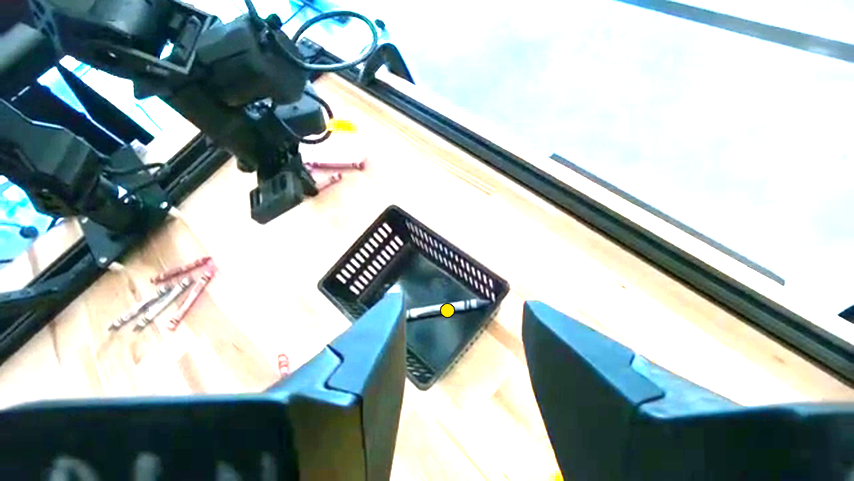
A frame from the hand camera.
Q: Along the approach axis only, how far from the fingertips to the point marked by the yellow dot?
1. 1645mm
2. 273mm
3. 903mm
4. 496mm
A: 2. 273mm
